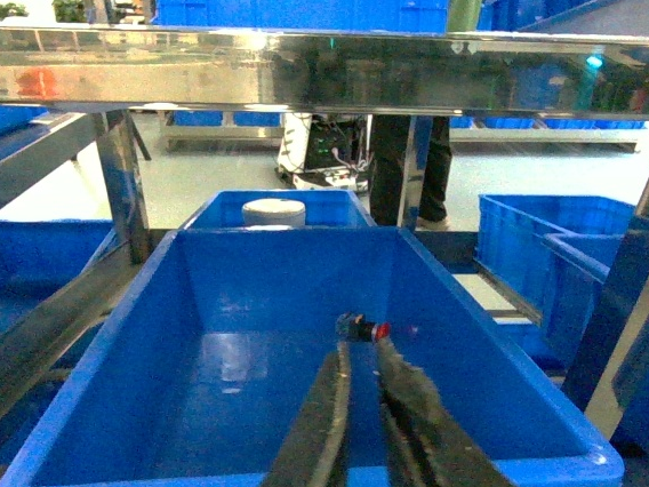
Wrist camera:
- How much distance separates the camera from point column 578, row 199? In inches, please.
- 46.0 in
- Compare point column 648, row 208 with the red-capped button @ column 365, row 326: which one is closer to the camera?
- point column 648, row 208
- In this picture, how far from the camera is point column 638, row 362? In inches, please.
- 14.8 in
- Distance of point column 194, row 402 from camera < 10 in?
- no
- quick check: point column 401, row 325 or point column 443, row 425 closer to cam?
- point column 443, row 425
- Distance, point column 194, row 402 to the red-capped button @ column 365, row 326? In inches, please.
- 10.7 in
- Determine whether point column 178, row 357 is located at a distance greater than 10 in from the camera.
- yes
